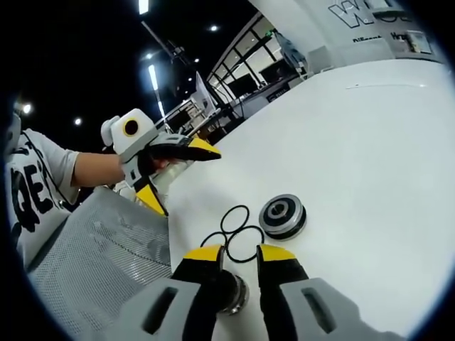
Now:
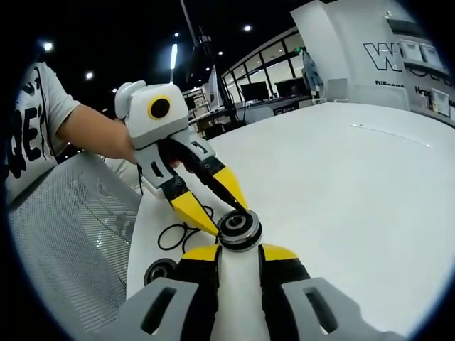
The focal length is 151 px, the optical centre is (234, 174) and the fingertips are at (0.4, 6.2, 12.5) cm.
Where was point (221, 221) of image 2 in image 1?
[263, 212]
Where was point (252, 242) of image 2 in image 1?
[298, 227]
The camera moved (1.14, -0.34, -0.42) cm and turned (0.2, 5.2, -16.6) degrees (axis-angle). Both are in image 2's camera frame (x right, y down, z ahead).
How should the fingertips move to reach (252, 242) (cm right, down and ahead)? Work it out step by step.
Match in image 1: (298, 227)
Lens distortion: too large to triangulate
Depth ≈ 12.3 cm
Right of the camera ≈ 1.6 cm
Down from the camera ≈ 6.0 cm
From the fingertips = (right, down, depth) − fingertips = (1.6, 6.0, 12.3) − (0.4, 6.2, 12.5) = (1.2, -0.2, -0.2) cm
Is that point where the fingertips would close? yes
